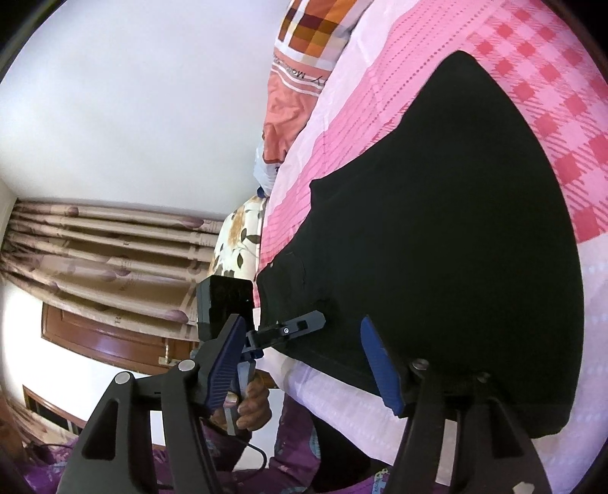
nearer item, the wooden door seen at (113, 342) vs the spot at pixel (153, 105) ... the spot at pixel (153, 105)
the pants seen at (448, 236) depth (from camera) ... 0.114 m
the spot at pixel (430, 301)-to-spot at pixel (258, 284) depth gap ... 0.394 m
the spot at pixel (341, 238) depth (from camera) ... 0.237 m
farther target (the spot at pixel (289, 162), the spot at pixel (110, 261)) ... the spot at pixel (110, 261)
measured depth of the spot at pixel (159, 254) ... 1.134 m
